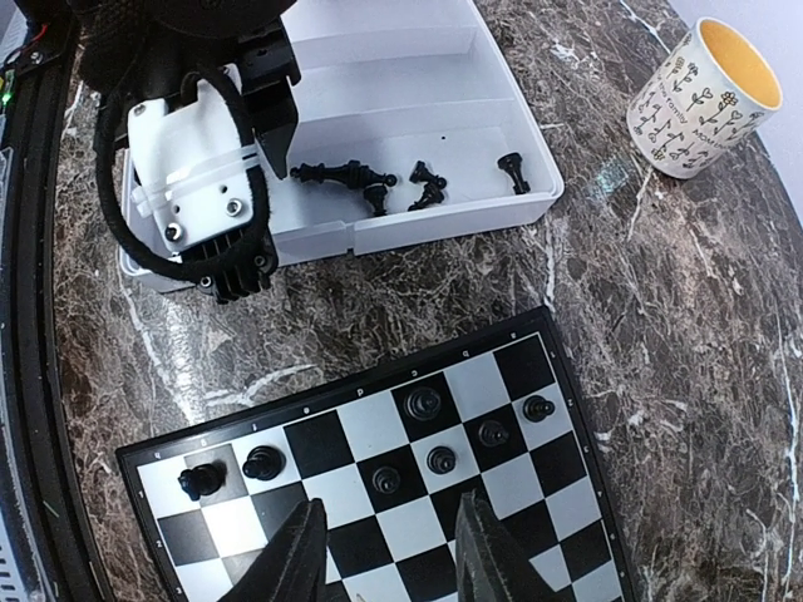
(1) Say whether the white tray @ (408,82) is less than 20cm from the pincer tips.
Solution: Nope
(2) how far ahead along the gripper direction is the speckled mug @ (715,90)
Give it in cm. Roughly is fine. Use a full sentence.
Solution: Moving straight along its axis, the tool tip reaches the level of the speckled mug @ (715,90) after 19cm.
(3) lateral/vertical alignment correction for the speckled mug @ (715,90)
Give it in cm. Roughly is fine. Use a full sentence.
Solution: Lining the jaws up with the speckled mug @ (715,90) requires a translation of 22cm right and 13cm up.
